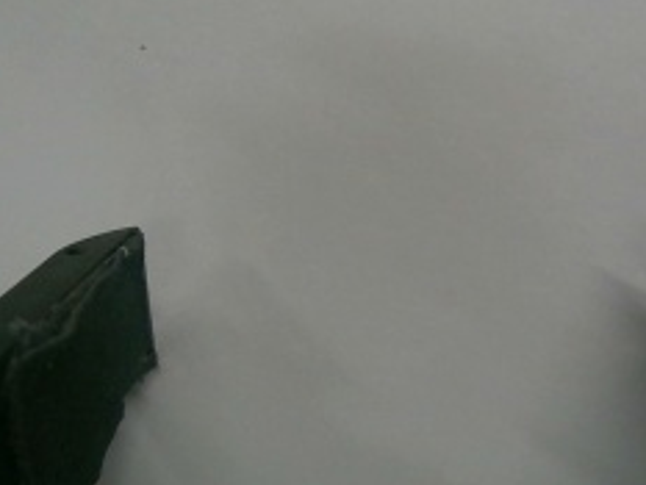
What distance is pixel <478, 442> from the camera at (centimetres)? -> About 9.6 cm from the camera.
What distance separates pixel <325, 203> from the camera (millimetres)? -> 114 mm.
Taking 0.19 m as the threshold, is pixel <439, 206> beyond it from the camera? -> Nope.
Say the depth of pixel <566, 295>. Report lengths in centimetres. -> 10.5 cm or so.
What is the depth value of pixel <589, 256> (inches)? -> It's 4.2 in away.
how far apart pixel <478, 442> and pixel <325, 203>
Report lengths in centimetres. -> Around 5.0 cm, point to point.
